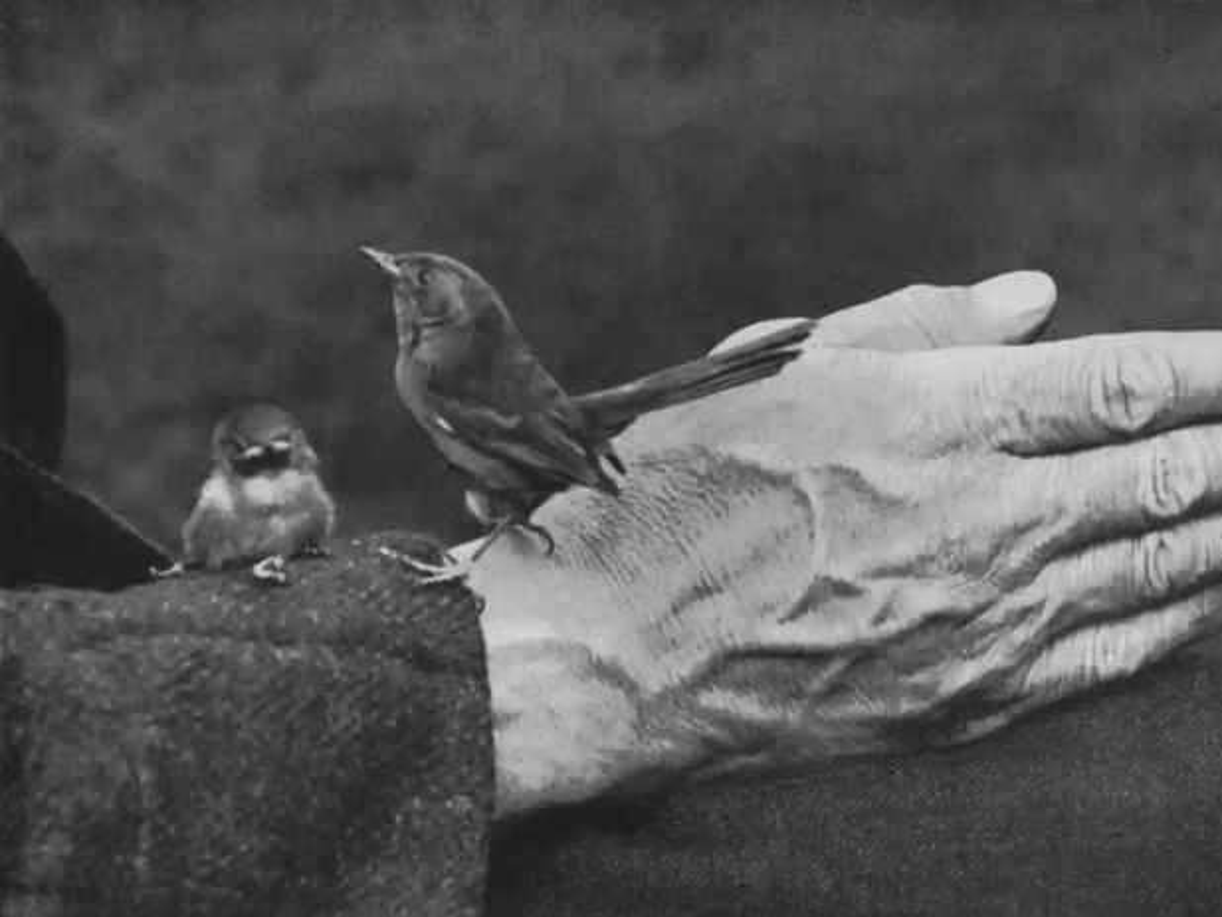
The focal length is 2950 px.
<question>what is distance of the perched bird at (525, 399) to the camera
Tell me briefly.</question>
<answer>The estimated depth of the perched bird at (525, 399) from the camera is 64.0 centimetres.</answer>
